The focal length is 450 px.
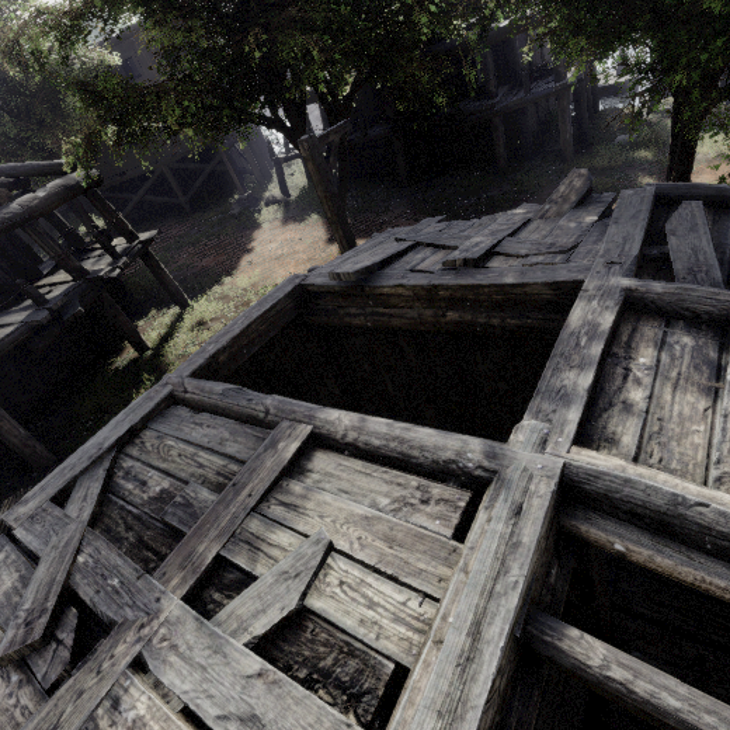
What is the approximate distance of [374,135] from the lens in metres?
19.2

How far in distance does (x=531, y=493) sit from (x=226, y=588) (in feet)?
7.43

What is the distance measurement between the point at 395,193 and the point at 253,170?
10.7 meters

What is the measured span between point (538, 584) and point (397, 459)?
1344 mm

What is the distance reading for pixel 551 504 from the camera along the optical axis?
2908 millimetres

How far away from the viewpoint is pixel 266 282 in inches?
625

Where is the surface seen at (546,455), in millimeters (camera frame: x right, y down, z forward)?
(1274, 627, 3130)

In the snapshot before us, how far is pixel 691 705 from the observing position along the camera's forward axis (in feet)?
7.34

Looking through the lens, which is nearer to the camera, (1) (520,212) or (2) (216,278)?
(1) (520,212)

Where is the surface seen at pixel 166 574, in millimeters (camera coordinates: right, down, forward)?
(-1488, 1573, 3483)

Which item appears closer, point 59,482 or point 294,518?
point 294,518

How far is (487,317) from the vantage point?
543 cm

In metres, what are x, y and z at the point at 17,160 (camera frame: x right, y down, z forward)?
(-16.07, -9.50, 20.86)

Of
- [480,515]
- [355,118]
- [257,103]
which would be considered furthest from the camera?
[355,118]

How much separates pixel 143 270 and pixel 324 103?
12027 mm

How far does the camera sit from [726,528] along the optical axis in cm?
262

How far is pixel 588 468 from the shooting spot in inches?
118

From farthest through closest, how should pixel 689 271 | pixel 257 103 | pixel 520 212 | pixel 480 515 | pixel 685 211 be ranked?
1. pixel 257 103
2. pixel 520 212
3. pixel 685 211
4. pixel 689 271
5. pixel 480 515

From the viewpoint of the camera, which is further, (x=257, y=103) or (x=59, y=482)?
(x=257, y=103)

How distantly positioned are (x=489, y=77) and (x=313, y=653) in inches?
745

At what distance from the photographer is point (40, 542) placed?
428 centimetres

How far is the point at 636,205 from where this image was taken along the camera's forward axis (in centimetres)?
523

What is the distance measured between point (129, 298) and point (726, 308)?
17432 millimetres
